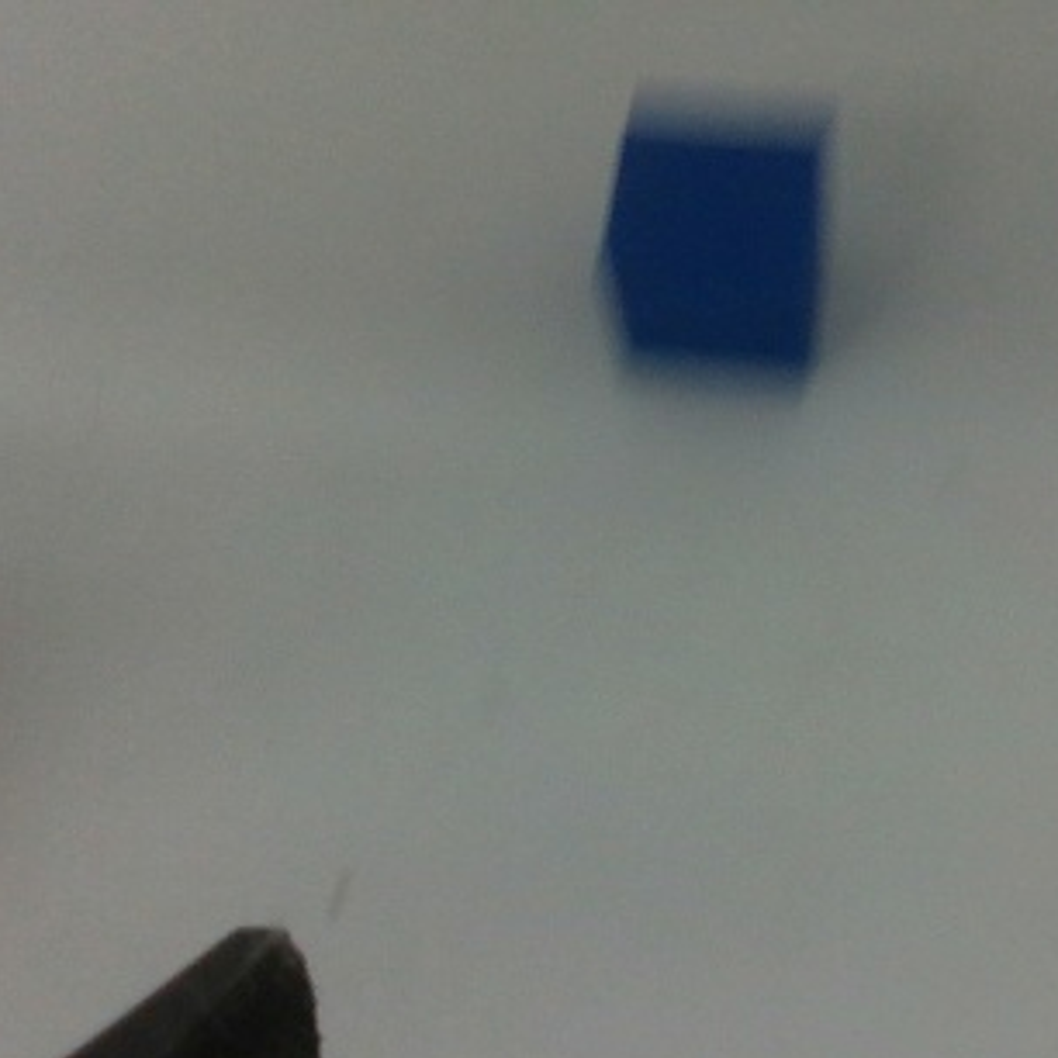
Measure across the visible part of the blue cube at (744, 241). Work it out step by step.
Actual size ≈ 5.1 cm
Edge pixels: (607, 233), (824, 246)
Size in the image = √((824 - 607)² + (246 - 233)²) = 217 px
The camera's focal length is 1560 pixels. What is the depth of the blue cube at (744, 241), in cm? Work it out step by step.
Distance = focal length × actual size / size in the image = 1560 × 5.1 / 217 = 36.7 cm
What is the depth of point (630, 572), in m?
0.387
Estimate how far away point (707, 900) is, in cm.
35.3
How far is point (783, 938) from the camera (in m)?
0.349
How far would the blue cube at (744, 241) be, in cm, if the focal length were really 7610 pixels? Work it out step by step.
Distance = focal length × actual size / size in the image = 7610 × 5.1 / 217 = 178.9 cm
